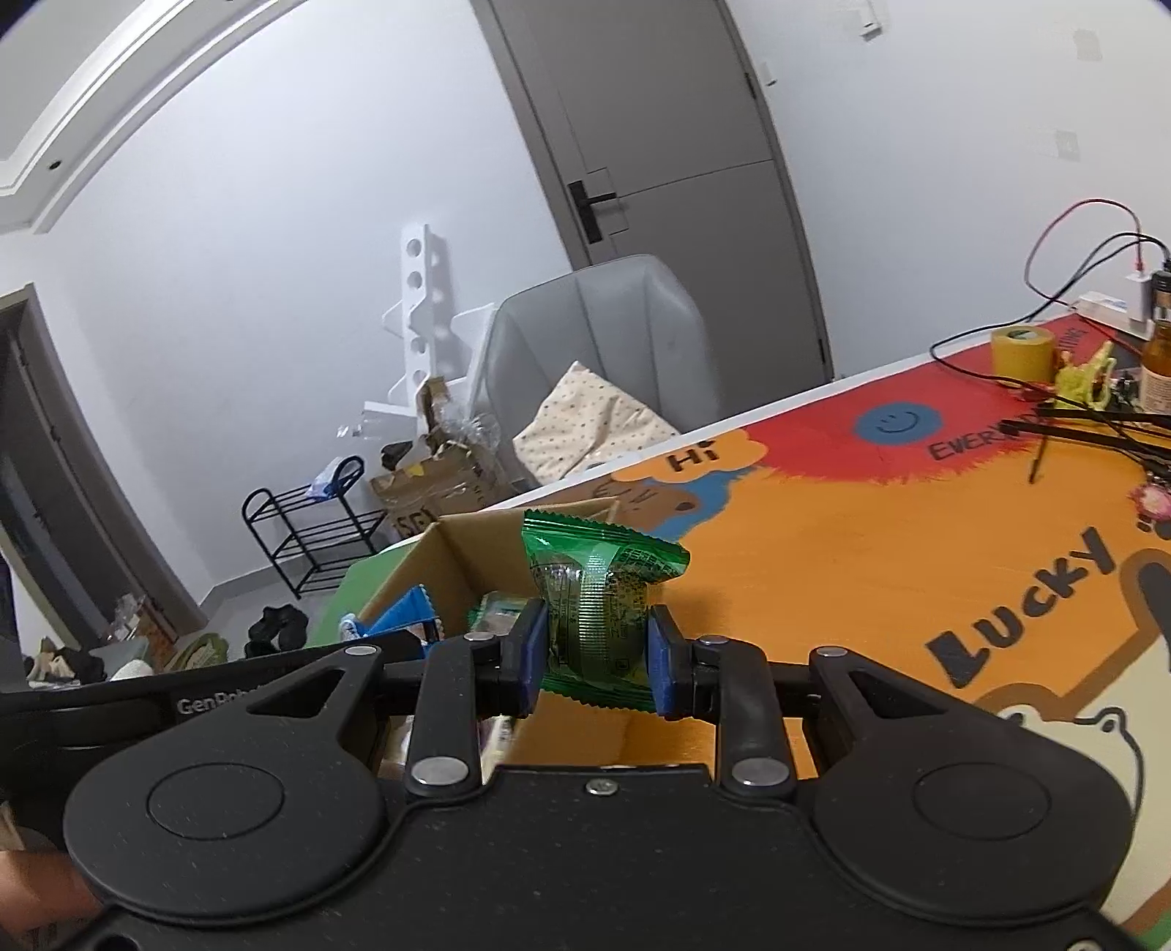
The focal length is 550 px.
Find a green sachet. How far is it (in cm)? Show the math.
Position in the image: (591, 569)
Endpoints: (569, 696), (609, 525)
Size in pixels = sqrt((609 - 569)**2 + (696 - 525)**2) = 176 px
Physical size ~ 4.7 cm
Distance = focal length * physical size / size in pixels = 550 * 4.7 / 176 = 14.7 cm
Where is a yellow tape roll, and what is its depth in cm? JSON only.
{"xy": [1022, 351], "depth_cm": 44.8}
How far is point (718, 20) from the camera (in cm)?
146.7
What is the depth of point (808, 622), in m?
0.339
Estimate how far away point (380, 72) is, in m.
1.480
